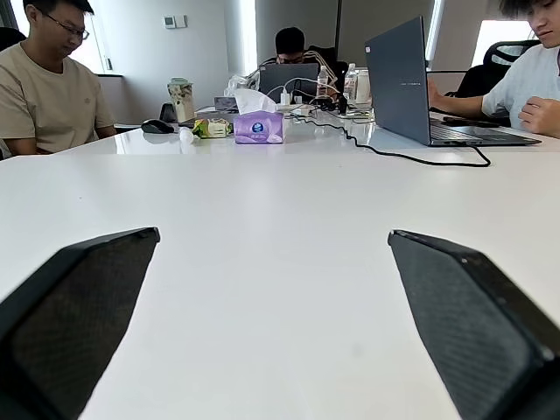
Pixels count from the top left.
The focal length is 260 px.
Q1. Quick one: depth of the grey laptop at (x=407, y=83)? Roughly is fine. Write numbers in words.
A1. five hundred ninety-eight millimetres

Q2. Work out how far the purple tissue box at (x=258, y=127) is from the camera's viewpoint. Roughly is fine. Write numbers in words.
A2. six hundred thirty-four millimetres

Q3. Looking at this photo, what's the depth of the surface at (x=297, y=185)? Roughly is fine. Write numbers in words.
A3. three hundred eighty-two millimetres

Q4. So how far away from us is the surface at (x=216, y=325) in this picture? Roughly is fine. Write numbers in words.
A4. one hundred seventy millimetres

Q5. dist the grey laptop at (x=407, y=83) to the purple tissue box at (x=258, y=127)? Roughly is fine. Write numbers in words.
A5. three hundred fifty-one millimetres

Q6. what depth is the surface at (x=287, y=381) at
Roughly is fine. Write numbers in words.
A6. one hundred thirty-six millimetres

